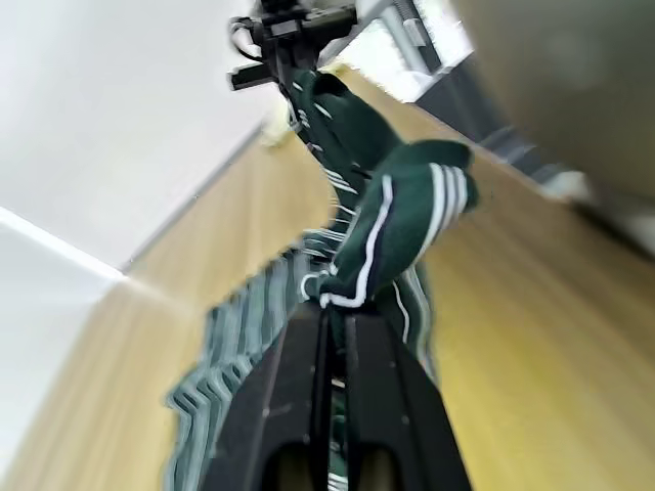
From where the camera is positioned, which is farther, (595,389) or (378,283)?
(595,389)

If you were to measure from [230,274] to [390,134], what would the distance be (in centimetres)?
34.0

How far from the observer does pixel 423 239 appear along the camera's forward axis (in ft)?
0.287

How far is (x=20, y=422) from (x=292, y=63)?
87.0cm

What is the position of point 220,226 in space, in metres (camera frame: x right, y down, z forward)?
(-0.212, -0.078, 0.588)

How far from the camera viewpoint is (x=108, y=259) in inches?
37.03

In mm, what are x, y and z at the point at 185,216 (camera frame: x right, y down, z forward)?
(-382, -134, 812)

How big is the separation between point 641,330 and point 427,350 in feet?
0.334

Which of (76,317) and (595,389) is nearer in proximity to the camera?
(595,389)

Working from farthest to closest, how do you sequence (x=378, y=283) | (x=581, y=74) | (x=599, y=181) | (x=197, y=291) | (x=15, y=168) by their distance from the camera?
(x=15, y=168) > (x=197, y=291) > (x=599, y=181) > (x=581, y=74) > (x=378, y=283)

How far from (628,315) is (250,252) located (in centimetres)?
39.5

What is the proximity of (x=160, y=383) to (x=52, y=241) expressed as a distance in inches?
30.40

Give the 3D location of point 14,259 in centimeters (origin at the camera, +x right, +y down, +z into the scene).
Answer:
(-79.5, -2.1, 76.8)

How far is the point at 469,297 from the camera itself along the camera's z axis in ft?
0.655

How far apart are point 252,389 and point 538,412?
0.147m

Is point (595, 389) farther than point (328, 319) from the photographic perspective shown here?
Yes

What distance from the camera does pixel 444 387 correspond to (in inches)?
7.02

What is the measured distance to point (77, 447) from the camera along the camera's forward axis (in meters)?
0.417

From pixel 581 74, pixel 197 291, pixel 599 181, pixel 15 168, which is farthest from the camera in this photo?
pixel 15 168

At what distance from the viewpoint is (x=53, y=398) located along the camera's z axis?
2.042 feet

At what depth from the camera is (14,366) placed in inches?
26.27

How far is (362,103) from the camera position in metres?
0.167

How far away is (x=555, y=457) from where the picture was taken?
133 millimetres
